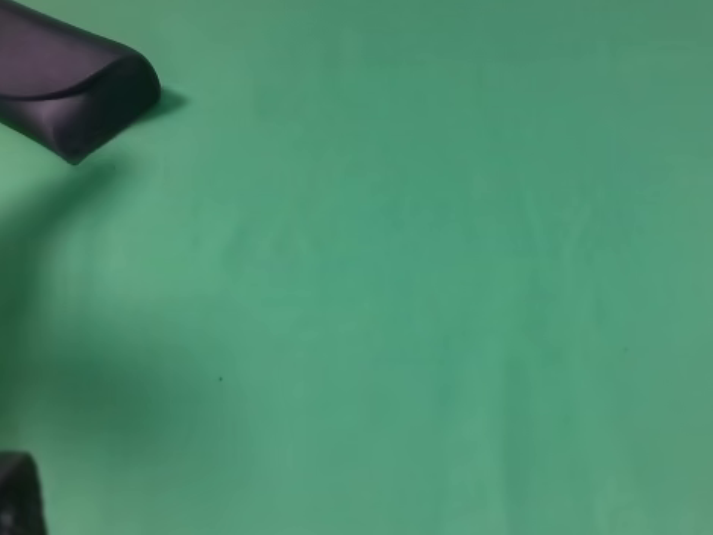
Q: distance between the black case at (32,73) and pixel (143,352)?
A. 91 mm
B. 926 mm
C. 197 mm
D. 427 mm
C

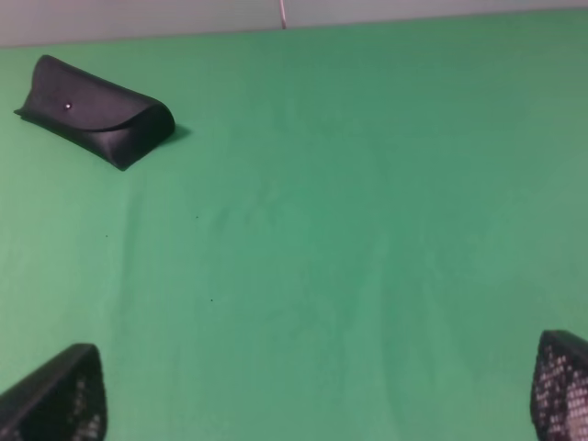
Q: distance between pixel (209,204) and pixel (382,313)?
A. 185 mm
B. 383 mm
A

